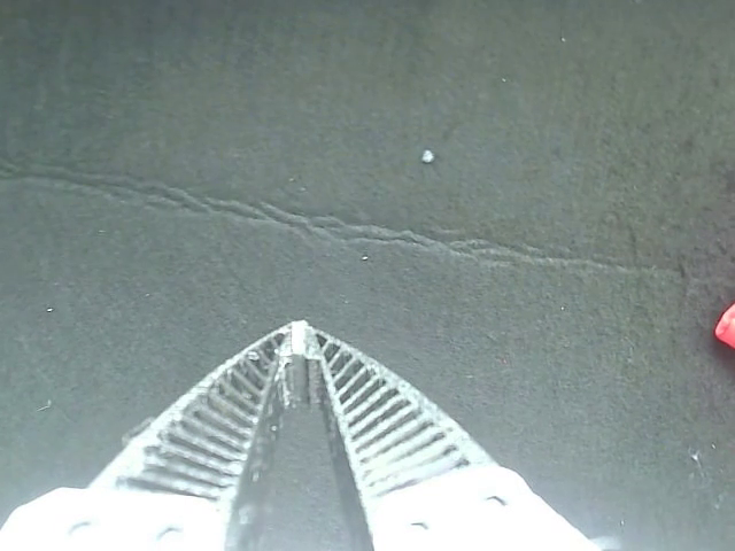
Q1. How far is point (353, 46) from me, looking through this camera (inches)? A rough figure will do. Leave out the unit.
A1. 14

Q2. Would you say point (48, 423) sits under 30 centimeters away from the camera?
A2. no

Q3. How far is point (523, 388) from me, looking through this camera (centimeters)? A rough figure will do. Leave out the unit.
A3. 32

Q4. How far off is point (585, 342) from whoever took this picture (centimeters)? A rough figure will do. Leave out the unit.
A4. 31

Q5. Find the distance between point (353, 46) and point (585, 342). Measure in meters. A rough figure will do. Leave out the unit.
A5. 0.24

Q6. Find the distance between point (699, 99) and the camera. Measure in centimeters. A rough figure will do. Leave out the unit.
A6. 29

